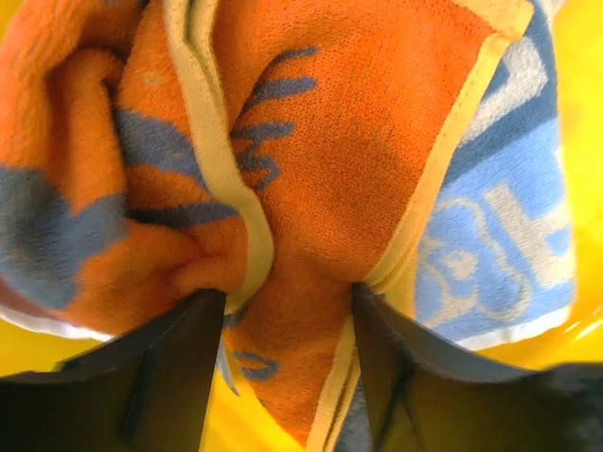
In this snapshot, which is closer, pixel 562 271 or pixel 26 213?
pixel 26 213

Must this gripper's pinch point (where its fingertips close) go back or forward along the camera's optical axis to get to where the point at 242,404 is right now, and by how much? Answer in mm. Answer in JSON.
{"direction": "forward", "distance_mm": 33}

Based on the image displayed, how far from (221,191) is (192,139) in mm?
17

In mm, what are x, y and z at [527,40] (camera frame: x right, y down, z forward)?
(68, -59, 113)

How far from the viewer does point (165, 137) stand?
0.108 m

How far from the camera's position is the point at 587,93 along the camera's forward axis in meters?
0.123

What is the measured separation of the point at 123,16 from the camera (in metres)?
0.103

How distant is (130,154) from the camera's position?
110mm

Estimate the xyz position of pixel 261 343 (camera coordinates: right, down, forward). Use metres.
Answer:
(-0.018, 0.044, 0.140)

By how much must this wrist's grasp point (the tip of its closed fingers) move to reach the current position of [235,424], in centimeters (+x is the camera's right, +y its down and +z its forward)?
(-2.9, 7.4, 3.6)

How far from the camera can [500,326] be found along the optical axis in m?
0.136

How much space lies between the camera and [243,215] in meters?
0.117

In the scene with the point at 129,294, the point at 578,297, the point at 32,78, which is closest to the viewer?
the point at 32,78

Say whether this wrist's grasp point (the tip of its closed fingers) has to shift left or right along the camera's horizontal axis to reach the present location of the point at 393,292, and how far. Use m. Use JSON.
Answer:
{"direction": "right", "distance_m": 0.040}

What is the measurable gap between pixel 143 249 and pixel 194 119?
0.041m

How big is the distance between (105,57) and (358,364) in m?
0.112

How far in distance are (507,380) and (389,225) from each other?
9.2 centimetres

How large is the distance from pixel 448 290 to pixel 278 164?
0.079 metres

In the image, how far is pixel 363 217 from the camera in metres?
0.124

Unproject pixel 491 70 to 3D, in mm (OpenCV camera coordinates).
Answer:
(57, -50, 113)

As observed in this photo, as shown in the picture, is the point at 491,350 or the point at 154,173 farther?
the point at 491,350

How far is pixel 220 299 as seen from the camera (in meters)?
0.121

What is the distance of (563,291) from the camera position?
5.08 inches

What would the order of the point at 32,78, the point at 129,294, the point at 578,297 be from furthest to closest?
the point at 578,297 → the point at 129,294 → the point at 32,78

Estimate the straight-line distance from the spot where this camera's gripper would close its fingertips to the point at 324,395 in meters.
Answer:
0.046

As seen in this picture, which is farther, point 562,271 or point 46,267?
point 562,271
